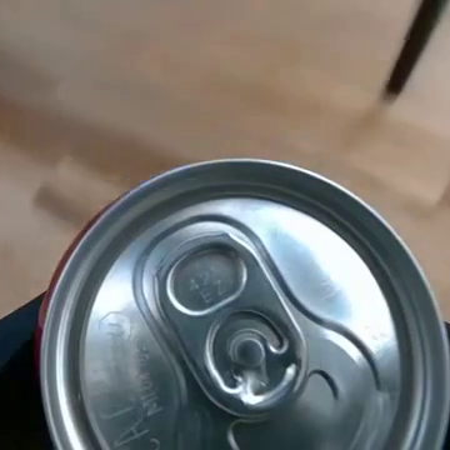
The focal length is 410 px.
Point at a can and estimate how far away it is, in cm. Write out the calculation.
Location: (240, 330)
Edge pixels: (49, 305), (435, 305)
Size in the image = 435 − 49 = 386 px
True size ≈ 6.1 cm
Distance = focal length × true size ÷ size in the image = 410 × 6.1 ÷ 386 = 6.5 cm
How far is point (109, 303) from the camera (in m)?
0.066
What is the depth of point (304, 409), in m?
0.061
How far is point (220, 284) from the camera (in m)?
0.066
